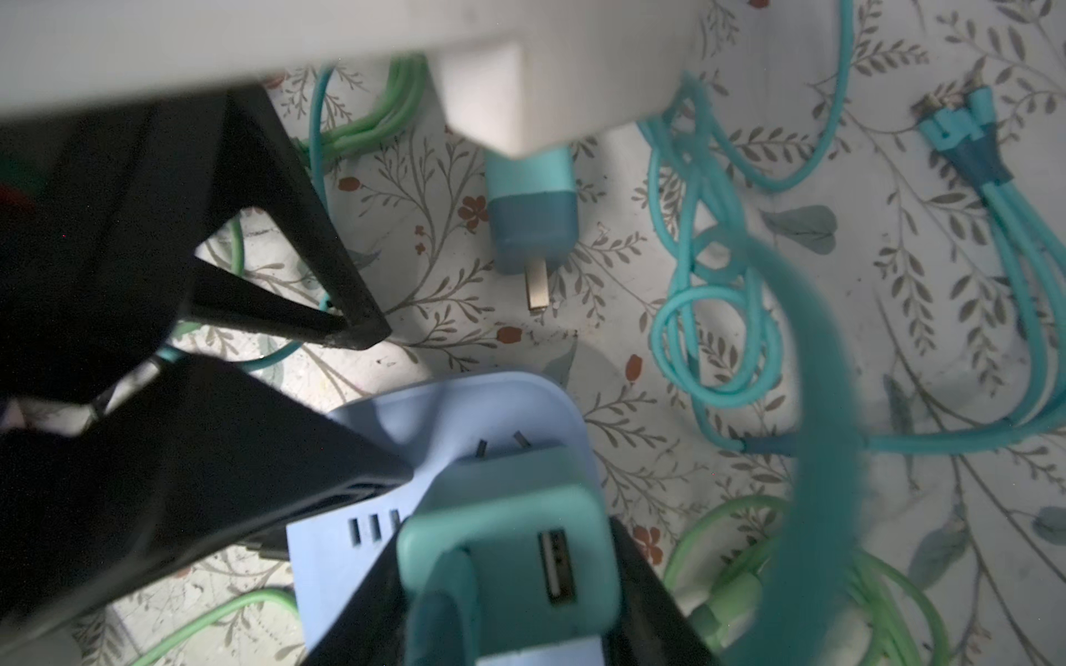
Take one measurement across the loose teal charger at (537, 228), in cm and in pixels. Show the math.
Real span: about 2.6 cm
Opposite edges: (490, 232), (578, 225)
Apparent span = sqrt((578 - 490)^2 + (232 - 225)^2) = 88 px
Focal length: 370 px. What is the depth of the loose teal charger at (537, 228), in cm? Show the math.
Depth = focal length * real span / apparent span = 370 * 2.6 / 88 = 10.9 cm
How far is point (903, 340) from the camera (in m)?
0.149
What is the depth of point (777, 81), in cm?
15.2
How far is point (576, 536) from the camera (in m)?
0.069
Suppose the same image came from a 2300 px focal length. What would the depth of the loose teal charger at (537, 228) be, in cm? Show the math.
Depth = focal length * real span / apparent span = 2300 * 2.6 / 88 = 68.0 cm
